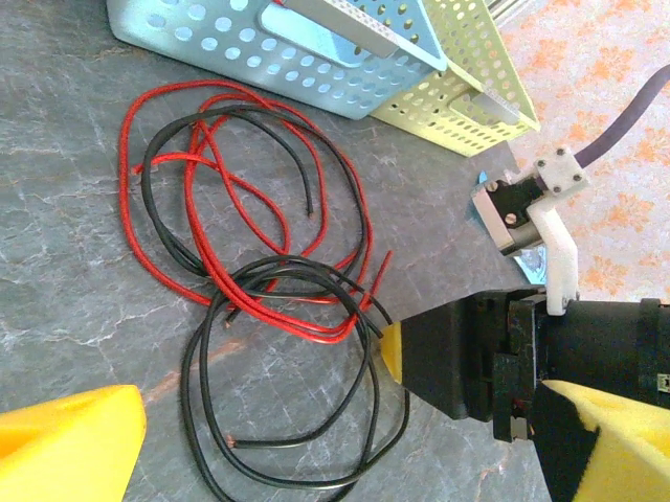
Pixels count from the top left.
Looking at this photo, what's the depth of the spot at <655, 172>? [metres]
Roughly 0.557 m.

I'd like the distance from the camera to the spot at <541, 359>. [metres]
Roughly 0.178 m.

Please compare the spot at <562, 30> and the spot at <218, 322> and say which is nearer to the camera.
The spot at <218, 322>.

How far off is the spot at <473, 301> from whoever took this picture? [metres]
Roughly 0.200 m.

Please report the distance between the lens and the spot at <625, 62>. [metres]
Roughly 0.585 m.

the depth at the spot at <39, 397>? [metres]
Roughly 0.137 m.

